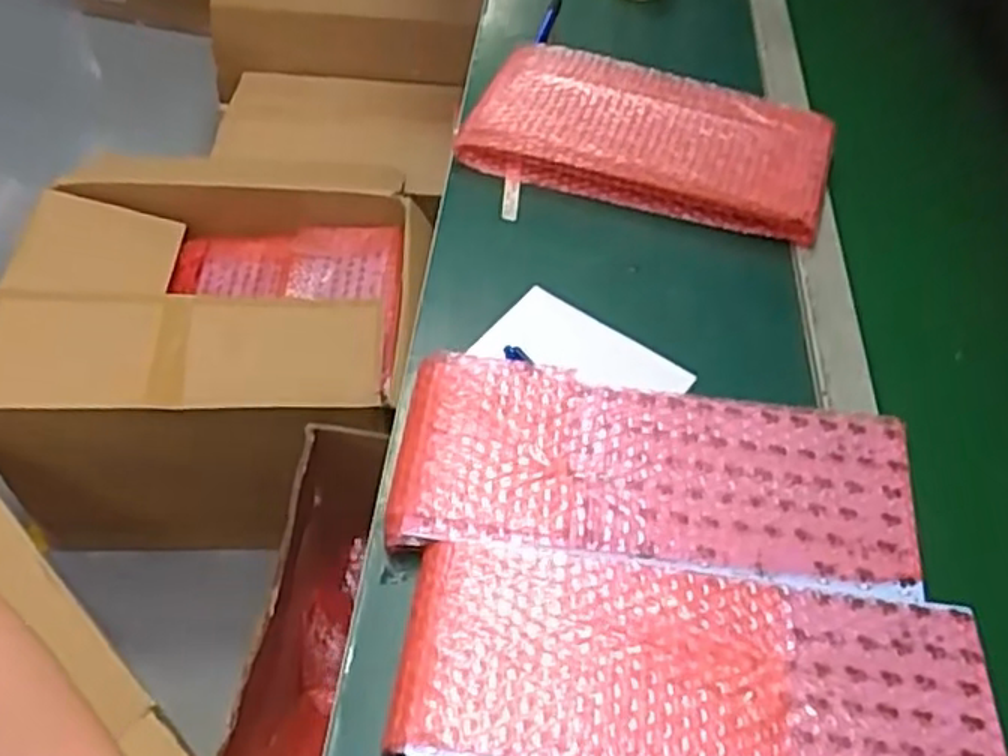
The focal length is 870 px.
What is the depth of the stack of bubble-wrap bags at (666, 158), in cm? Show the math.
Endpoints: (480, 100), (827, 181)
Real size ≈ 32.7 cm
Apparent size = √((827 - 480)² + (181 - 100)²) = 356 px
Depth = focal length × real size / apparent size = 870 × 32.7 / 356 = 79.9 cm
